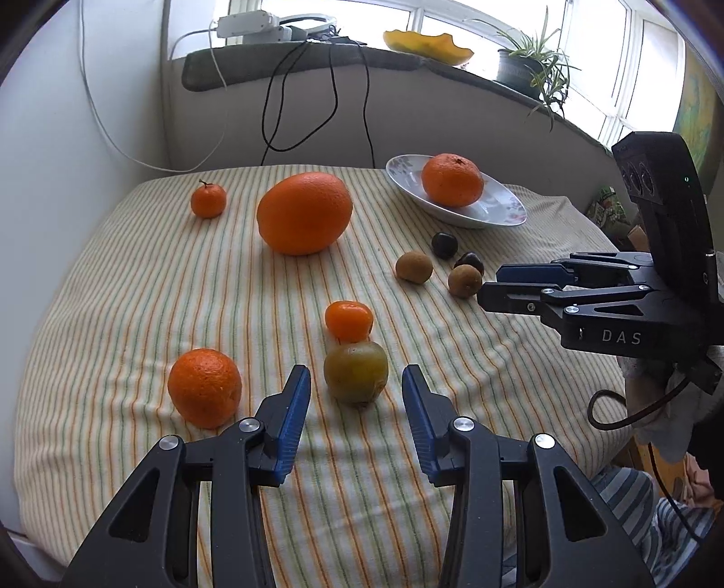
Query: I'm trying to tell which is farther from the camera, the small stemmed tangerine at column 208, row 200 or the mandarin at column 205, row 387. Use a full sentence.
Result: Between the small stemmed tangerine at column 208, row 200 and the mandarin at column 205, row 387, the object deeper in the scene is the small stemmed tangerine.
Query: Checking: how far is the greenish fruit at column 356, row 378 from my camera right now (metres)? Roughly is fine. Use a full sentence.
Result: From the viewpoint of this photo, the greenish fruit at column 356, row 378 is 0.13 metres away.
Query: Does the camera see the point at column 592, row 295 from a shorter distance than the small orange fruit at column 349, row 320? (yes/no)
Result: Yes
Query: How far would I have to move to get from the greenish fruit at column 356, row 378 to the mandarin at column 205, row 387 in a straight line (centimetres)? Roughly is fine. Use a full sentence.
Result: The real-world distance between the greenish fruit at column 356, row 378 and the mandarin at column 205, row 387 is approximately 7 centimetres.
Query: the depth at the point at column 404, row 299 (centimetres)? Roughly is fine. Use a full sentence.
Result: From the viewpoint of this photo, the point at column 404, row 299 is 20 centimetres away.
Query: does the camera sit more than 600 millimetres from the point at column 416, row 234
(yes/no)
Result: No
